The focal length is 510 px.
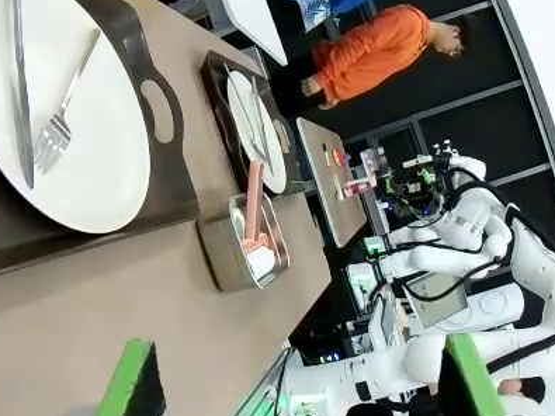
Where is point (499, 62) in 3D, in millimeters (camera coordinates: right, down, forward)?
(1901, -1254, 3980)

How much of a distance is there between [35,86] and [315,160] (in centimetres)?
187.2

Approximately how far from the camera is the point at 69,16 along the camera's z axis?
46.8 centimetres

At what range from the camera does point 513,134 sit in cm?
400.8

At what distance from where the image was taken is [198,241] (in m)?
0.645

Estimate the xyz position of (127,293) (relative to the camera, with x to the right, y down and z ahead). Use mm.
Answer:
(-143, 80, 465)

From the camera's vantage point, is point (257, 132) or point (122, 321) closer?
point (122, 321)

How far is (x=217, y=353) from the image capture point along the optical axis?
0.589m

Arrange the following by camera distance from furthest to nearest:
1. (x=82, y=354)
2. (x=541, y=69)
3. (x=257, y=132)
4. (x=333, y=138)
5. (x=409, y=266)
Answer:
(x=541, y=69)
(x=333, y=138)
(x=409, y=266)
(x=257, y=132)
(x=82, y=354)

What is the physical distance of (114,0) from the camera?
22.64 inches

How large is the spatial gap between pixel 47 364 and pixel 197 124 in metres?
0.495

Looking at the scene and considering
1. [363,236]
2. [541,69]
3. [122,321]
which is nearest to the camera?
[122,321]

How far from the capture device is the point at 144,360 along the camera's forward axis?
12.7 cm

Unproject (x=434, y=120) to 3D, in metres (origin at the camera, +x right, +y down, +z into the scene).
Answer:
(1.365, -0.765, 4.249)

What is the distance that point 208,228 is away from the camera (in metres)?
0.636

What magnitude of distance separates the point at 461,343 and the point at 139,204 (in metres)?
0.408

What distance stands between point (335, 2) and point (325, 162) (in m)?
0.760

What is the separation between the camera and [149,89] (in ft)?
2.125

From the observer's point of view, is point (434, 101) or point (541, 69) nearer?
point (541, 69)

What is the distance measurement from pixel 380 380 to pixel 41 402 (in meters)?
0.876

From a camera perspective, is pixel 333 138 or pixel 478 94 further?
pixel 478 94

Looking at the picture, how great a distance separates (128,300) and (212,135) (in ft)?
1.321

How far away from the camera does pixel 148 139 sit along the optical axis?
0.595 m
